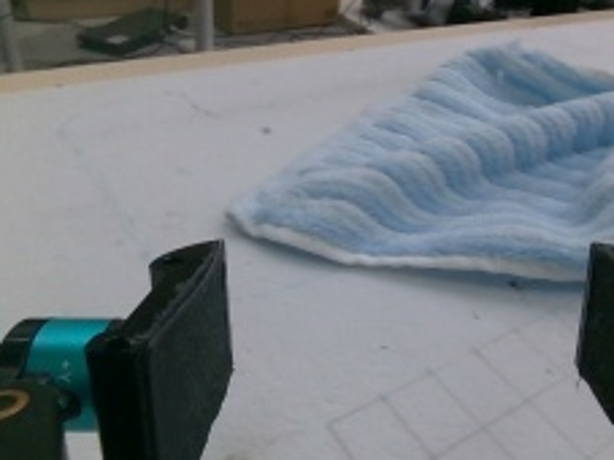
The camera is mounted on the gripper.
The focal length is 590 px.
Query: distance camera point 393,285
Report lengths in millimeters. Tell me briefly.
Result: The image puts point 393,285 at a depth of 220 mm.
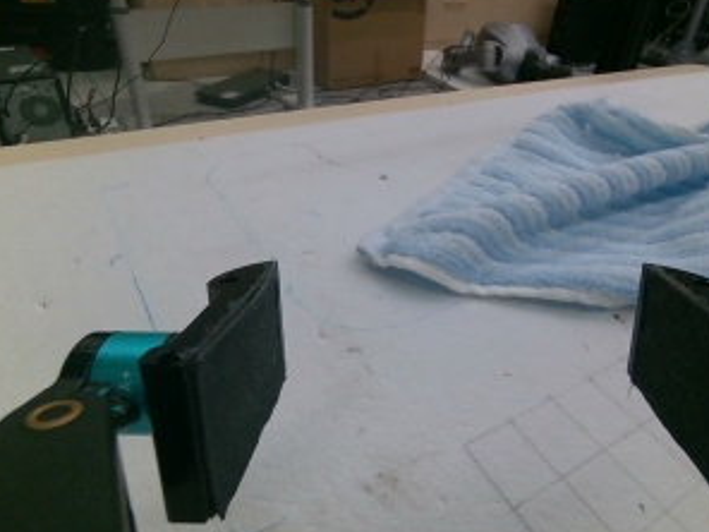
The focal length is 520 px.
Query: distance camera the towel @ 645,200
Report lengths in millimeters. Use a full sentence.
Result: The image puts the towel @ 645,200 at a depth of 277 mm.
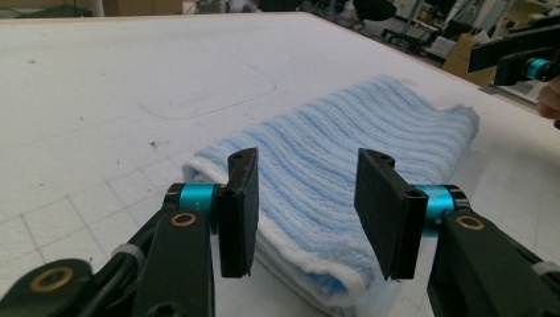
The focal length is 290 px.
Query: distance camera the towel @ 344,139
Report lengths in millimeters. Use a full sentence.
Result: The image puts the towel @ 344,139 at a depth of 233 mm.
